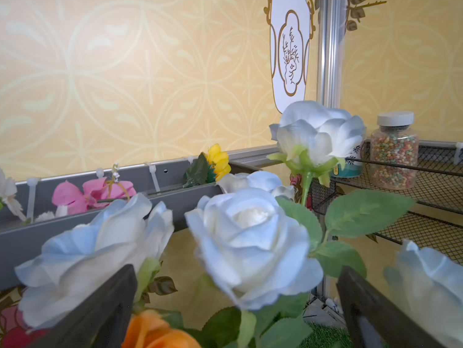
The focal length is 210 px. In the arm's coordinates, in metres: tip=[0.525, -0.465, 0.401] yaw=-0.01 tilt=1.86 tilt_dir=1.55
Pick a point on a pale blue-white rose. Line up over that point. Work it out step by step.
Pale blue-white rose: pixel (454, 303)
Spot straight below the gripper: (234, 291)
Error right in the image ≈ 0.105 m
Error up in the image ≈ 0.001 m
Image right, in the arm's axes = (cos(yaw), sin(yaw)) = (cos(-0.01), sin(-0.01)) = (1.000, -0.010)
Image up, in the arm's axes = (-sin(yaw), cos(yaw)) = (0.010, 1.000)
Move = error right · image right + error up · image up = 0.105 · (1.000, -0.010) + 0.001 · (0.010, 1.000) = (0.105, 0.000) m
Goal = tip + move = (0.525, -0.465) + (0.105, 0.000) = (0.630, -0.465) m
Length of the move = √(0.105² + 0.000²) = 0.105 m
Lined up before the move (within 0.02 m)? 0.105 ≥ 0.02, so no
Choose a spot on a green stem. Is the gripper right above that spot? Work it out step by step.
Green stem: pixel (306, 177)
Spot straight below the gripper: (234, 291)
Error right in the image ≈ 0.066 m
Error up in the image ≈ 0.095 m
Image right, in the arm's axes = (cos(yaw), sin(yaw)) = (cos(-0.01), sin(-0.01)) = (1.000, -0.010)
Image up, in the arm's axes = (-sin(yaw), cos(yaw)) = (0.010, 1.000)
Move = error right · image right + error up · image up = 0.066 · (1.000, -0.010) + 0.095 · (0.010, 1.000) = (0.067, 0.094) m
Goal = tip + move = (0.525, -0.465) + (0.067, 0.094) = (0.592, -0.371) m
Length of the move = √(0.067² + 0.094²) = 0.115 m
Lined up (within 0.02 m)? 0.115 ≥ 0.02, so no
